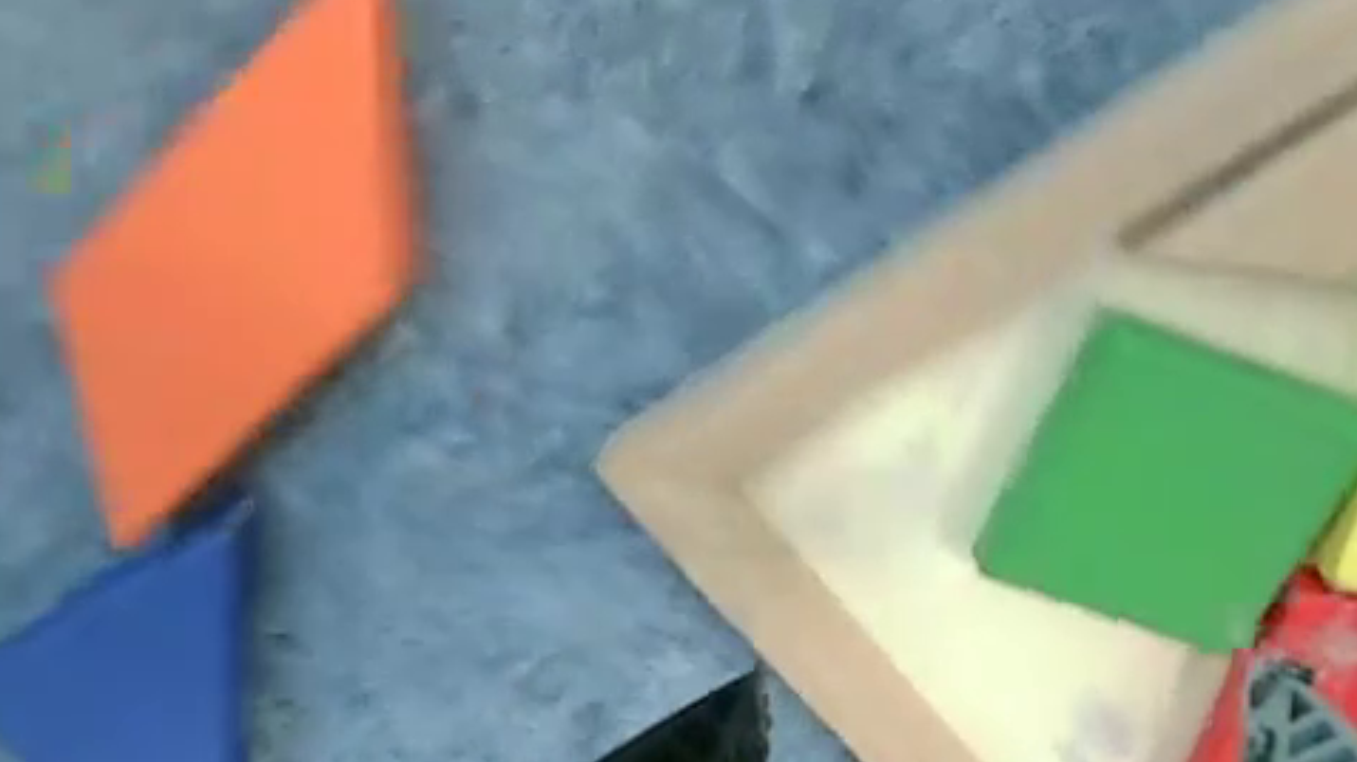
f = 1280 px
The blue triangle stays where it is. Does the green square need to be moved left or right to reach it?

Left.

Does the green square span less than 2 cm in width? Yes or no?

No.

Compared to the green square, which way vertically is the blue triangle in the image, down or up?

Down.

